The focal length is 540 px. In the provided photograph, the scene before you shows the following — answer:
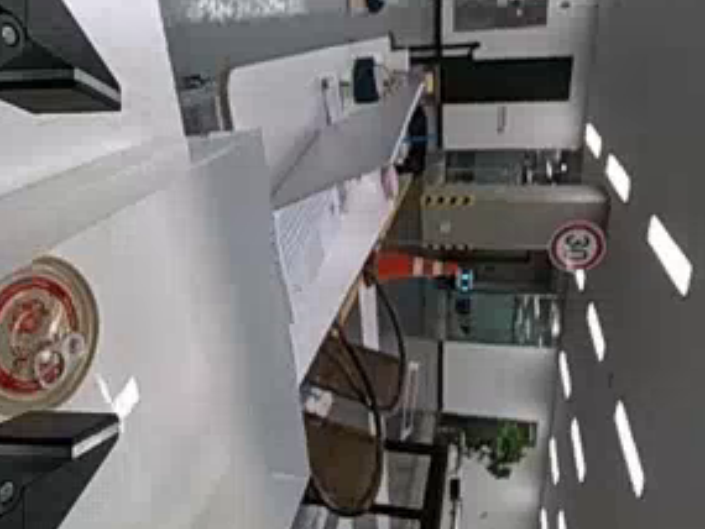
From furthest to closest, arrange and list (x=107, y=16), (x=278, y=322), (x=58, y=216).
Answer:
(x=278, y=322) > (x=107, y=16) > (x=58, y=216)

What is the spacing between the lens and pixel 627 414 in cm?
584.1

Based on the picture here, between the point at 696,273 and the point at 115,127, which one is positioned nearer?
the point at 115,127

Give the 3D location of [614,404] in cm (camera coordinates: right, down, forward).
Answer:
(309.4, 165.3, 625.4)

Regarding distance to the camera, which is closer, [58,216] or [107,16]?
[58,216]

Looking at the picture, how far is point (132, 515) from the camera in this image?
1.285 feet

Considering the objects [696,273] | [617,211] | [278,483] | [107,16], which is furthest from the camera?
[617,211]

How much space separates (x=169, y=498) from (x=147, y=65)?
0.341 m

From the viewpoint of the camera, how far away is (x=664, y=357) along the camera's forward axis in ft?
15.843

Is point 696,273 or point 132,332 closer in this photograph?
point 132,332

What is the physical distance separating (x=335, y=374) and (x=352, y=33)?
333.3 centimetres

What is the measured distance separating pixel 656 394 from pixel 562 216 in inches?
118.07

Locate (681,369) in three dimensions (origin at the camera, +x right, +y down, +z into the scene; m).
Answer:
(2.744, 0.879, 4.403)

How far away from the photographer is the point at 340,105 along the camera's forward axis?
1247mm

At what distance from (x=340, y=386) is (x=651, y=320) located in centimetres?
442.5

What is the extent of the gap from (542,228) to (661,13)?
2.985 m

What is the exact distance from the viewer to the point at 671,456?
4.516 m

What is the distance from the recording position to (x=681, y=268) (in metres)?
4.501

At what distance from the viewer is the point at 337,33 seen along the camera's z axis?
4005mm

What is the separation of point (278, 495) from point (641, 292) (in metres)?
5.901

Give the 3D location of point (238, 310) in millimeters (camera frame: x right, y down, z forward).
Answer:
(-96, 39, 453)

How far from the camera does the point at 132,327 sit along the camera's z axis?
1.261 ft

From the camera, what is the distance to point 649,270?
5317 mm
